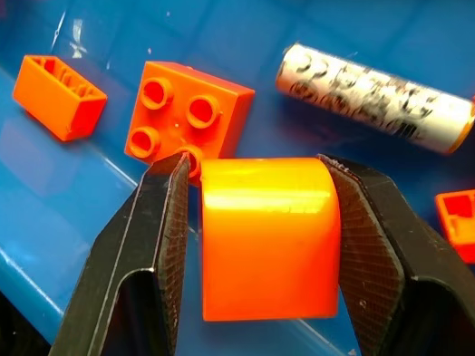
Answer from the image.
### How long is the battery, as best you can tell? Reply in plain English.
Looks like 51 mm.

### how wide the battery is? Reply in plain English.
Looks like 15 mm.

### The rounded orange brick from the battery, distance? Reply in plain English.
It's about 48 mm.

